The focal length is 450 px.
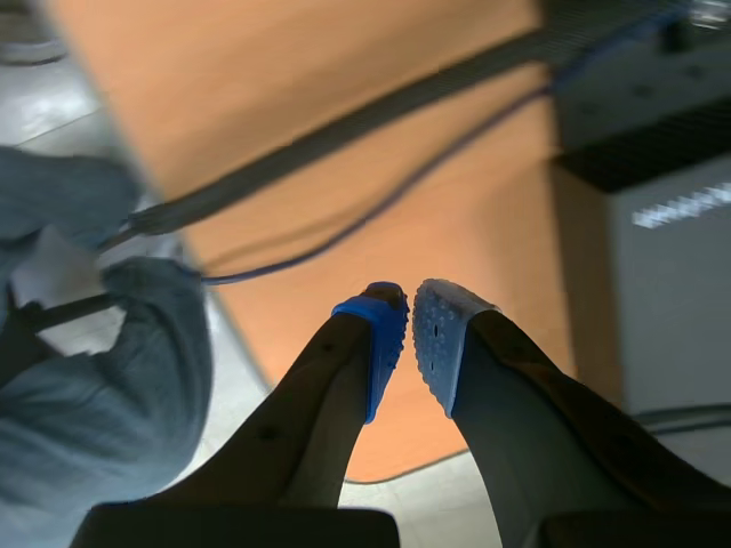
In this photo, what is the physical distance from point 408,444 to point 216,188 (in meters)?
0.264

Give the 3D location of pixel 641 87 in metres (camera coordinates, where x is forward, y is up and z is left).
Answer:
(0.256, 0.113, -0.157)

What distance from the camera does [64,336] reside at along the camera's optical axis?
1120 millimetres

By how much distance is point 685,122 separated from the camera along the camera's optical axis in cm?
25.1

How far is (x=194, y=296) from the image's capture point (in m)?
0.939

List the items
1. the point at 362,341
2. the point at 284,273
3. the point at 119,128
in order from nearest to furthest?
the point at 362,341
the point at 119,128
the point at 284,273

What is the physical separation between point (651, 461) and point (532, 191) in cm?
25.2

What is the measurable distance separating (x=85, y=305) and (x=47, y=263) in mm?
180

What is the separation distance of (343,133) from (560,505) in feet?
0.687

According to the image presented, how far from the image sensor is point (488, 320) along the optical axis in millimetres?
100

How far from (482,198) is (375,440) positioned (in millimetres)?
220

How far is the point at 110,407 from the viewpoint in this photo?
2.251 ft

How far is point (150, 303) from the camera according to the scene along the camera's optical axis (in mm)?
879

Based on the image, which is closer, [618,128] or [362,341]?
[362,341]

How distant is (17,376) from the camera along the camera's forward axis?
685 millimetres

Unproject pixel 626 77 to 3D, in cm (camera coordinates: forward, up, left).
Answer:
(25.3, 11.7, -14.7)

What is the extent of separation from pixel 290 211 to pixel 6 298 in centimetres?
64.5

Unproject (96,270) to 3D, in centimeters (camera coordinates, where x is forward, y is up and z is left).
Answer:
(107.4, 3.1, 65.6)

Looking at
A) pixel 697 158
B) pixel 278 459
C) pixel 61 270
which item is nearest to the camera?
pixel 278 459

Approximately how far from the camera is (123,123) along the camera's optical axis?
9.96 inches

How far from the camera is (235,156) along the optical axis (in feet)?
0.871

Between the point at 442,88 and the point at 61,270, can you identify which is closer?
the point at 442,88

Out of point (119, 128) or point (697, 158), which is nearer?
point (697, 158)
